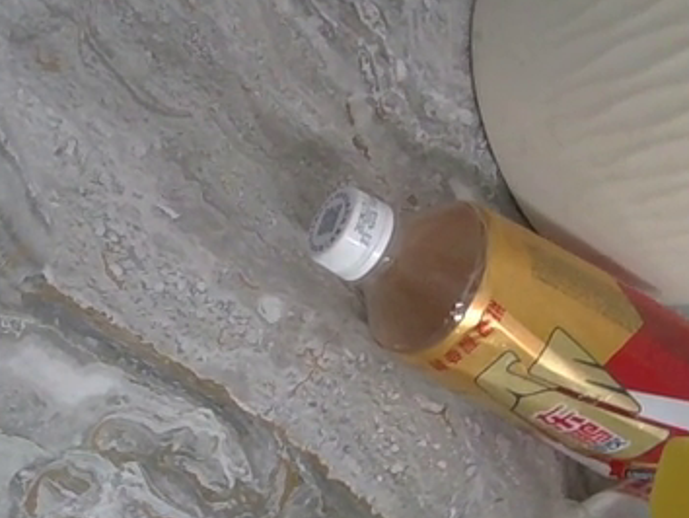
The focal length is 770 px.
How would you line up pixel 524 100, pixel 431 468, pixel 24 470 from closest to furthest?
pixel 24 470
pixel 431 468
pixel 524 100

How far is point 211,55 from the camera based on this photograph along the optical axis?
29.0 centimetres

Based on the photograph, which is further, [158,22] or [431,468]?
[431,468]

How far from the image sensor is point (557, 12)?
1.065ft

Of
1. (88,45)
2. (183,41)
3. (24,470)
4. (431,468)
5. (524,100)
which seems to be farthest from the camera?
(524,100)

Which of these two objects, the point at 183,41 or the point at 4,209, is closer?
the point at 4,209

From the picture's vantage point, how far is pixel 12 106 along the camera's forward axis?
0.24 metres

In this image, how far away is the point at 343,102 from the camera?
1.061 feet

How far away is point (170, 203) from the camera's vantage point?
0.896 ft

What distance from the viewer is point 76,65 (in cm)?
25.9

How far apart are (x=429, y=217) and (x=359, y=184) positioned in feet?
0.13

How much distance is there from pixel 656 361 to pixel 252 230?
16.1 centimetres

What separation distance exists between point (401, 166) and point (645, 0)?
0.372 ft

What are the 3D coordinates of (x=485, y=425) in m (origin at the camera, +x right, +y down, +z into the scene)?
(0.059, 0.070, 0.342)

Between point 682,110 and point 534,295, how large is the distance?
0.286 ft

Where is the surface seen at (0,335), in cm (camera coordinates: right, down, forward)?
(-10.9, 2.5, 23.5)

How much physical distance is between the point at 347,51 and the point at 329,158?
5.1 centimetres

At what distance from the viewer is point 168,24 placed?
0.924 feet

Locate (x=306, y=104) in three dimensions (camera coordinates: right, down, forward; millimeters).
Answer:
(-16, -64, 313)

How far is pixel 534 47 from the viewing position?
1.101 feet

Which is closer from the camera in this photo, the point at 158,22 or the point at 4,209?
the point at 4,209

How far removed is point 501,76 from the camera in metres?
0.35

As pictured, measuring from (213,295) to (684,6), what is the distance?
197 mm
